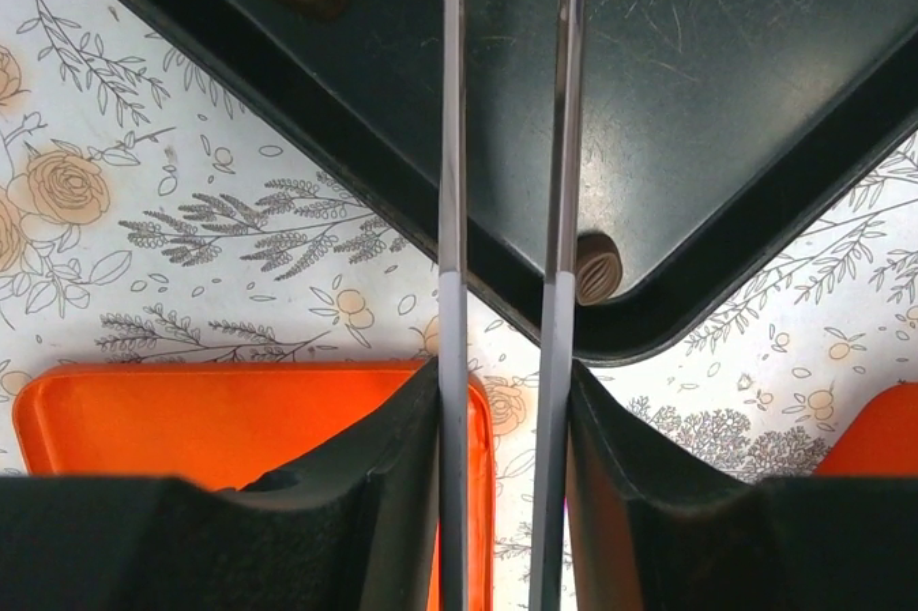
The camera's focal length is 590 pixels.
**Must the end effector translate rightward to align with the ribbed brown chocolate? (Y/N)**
Y

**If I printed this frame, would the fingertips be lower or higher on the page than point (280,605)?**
higher

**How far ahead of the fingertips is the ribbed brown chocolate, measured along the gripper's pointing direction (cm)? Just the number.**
5.9

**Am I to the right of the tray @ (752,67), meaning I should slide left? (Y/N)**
N

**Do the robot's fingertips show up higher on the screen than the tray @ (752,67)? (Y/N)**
N

